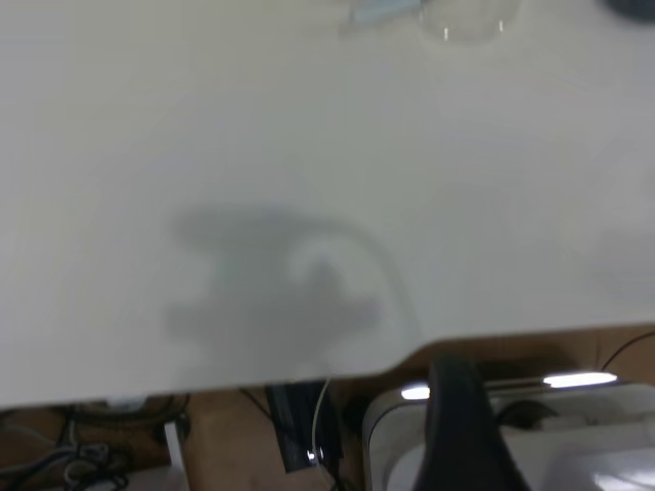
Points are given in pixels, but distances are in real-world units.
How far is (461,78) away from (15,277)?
15.28 inches

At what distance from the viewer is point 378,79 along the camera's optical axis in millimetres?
508

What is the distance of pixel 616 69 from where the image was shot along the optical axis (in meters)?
0.521

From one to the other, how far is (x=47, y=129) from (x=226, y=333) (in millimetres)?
212

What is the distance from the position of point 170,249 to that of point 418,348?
0.714 ft

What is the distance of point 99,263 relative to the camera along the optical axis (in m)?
0.500

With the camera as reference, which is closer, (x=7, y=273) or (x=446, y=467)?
(x=446, y=467)

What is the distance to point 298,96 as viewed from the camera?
50.5 centimetres

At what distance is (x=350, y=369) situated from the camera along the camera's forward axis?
0.517 meters

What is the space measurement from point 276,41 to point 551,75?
0.737 ft

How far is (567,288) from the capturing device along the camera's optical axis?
1.728 ft

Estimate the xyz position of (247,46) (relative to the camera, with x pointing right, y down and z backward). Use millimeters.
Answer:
(-69, -164, -500)

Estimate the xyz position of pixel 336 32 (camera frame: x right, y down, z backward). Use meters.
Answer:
(0.001, -0.177, -0.504)

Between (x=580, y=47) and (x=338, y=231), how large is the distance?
0.818 feet

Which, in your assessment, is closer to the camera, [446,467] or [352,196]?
[446,467]

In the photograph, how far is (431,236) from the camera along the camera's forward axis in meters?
0.517

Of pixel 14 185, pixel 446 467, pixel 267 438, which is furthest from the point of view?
pixel 267 438

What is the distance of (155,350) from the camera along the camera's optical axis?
506 mm

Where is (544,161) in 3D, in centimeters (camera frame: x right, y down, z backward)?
(17.4, -7.6, -52.1)

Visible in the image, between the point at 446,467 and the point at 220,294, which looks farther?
the point at 220,294

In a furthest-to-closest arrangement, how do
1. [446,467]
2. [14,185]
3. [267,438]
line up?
[267,438] > [14,185] > [446,467]

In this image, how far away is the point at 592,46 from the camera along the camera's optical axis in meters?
0.519

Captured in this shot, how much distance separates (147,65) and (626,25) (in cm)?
38.9
